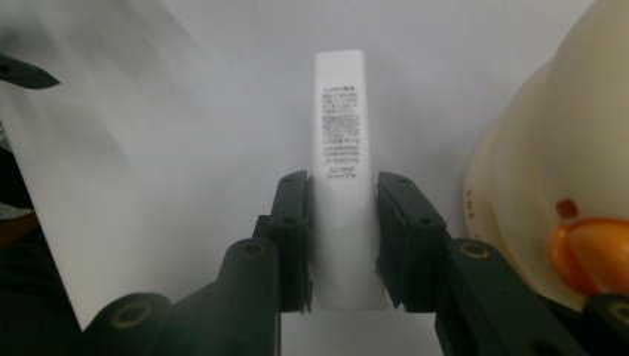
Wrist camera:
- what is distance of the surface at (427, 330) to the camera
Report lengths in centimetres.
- Approx. 13.9 centimetres
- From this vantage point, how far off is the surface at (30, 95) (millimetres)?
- Approx. 215 millimetres
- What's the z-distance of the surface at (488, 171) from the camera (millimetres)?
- Approx. 119 millimetres
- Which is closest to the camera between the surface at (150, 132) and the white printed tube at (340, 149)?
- The white printed tube at (340, 149)
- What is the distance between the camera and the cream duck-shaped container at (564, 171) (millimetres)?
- Approx. 66 millimetres
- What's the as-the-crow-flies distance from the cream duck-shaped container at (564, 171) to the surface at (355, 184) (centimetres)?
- Approx. 4.5 centimetres
